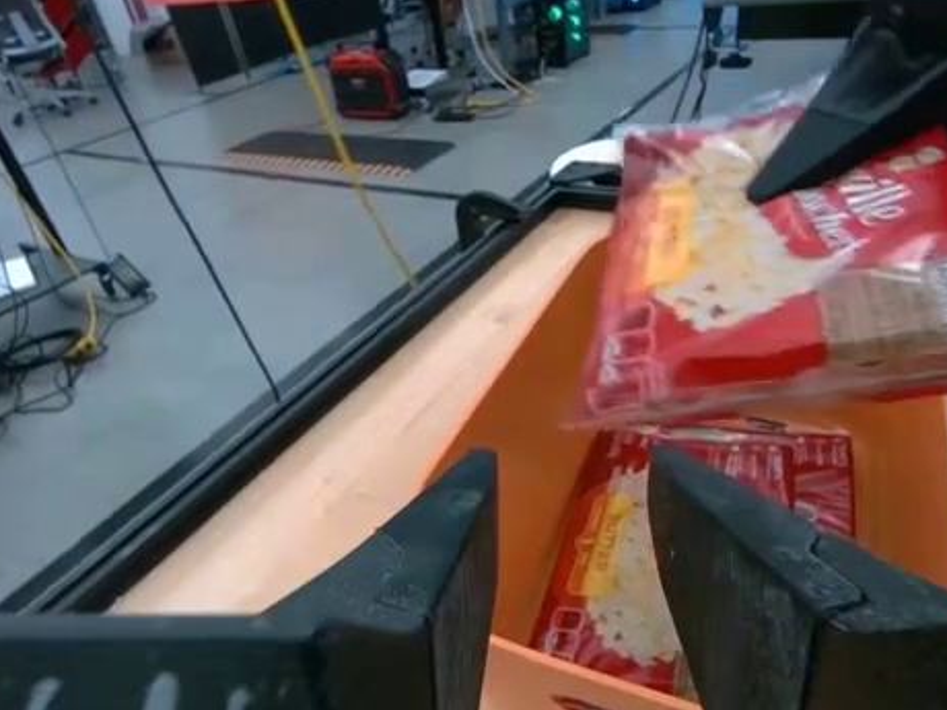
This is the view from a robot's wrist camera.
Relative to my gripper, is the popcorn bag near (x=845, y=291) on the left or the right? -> With respect to the fingers, the popcorn bag near (x=845, y=291) is located on the right.
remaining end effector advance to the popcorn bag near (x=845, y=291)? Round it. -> Only counting the approach direction, the popcorn bag near (x=845, y=291) is forward of the fingertip plane by 6 centimeters.
